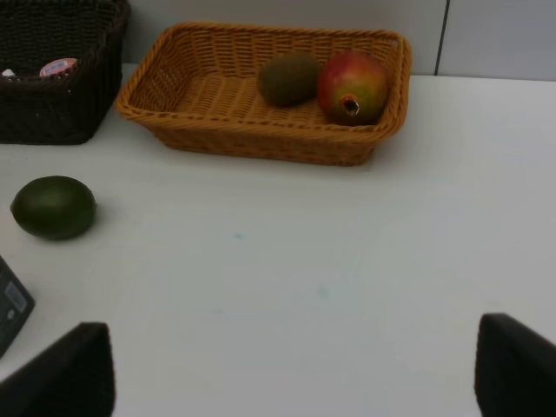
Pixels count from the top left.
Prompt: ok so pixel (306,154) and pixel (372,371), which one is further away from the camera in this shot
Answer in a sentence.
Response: That would be pixel (306,154).

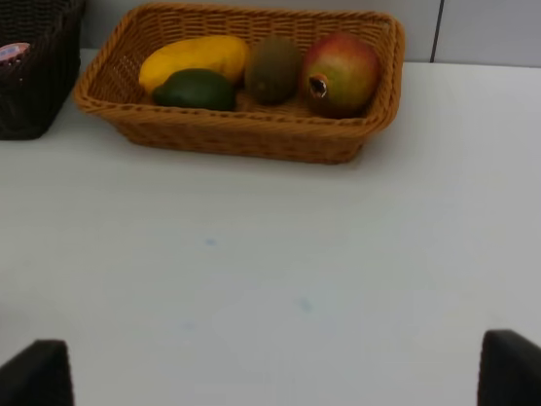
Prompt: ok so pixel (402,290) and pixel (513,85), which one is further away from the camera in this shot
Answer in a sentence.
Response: That would be pixel (513,85).

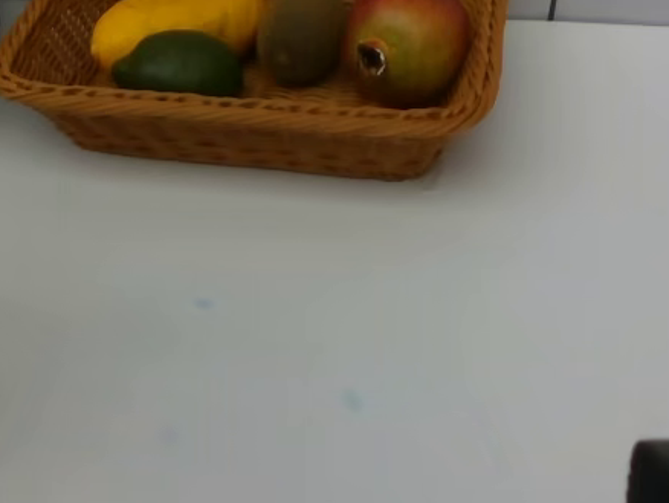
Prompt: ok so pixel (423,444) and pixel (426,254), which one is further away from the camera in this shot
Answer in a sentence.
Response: That would be pixel (426,254).

